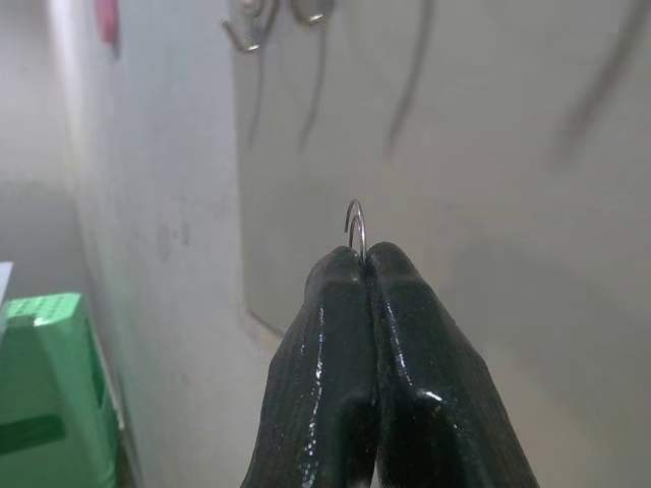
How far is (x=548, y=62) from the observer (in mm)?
116

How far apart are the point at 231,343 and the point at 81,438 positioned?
786 millimetres

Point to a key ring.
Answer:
(354, 224)

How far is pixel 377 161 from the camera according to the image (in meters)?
0.179

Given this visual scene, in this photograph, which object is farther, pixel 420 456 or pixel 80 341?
pixel 80 341

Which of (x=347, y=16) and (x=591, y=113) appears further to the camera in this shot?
(x=347, y=16)

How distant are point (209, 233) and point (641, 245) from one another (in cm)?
35.0

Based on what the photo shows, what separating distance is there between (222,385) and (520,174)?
0.382 metres

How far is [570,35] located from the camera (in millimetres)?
110

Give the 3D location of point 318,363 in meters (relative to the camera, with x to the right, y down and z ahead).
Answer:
(-0.001, 0.018, 0.061)

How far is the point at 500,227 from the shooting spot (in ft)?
0.441

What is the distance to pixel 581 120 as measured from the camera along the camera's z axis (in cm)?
11.1

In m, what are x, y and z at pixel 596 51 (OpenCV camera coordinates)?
(0.070, -0.049, 0.106)

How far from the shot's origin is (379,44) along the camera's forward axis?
0.549ft

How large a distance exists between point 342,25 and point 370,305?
15.4 cm

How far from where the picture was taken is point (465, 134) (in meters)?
0.140

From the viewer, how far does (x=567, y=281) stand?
0.393 feet

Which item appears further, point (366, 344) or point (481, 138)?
point (481, 138)
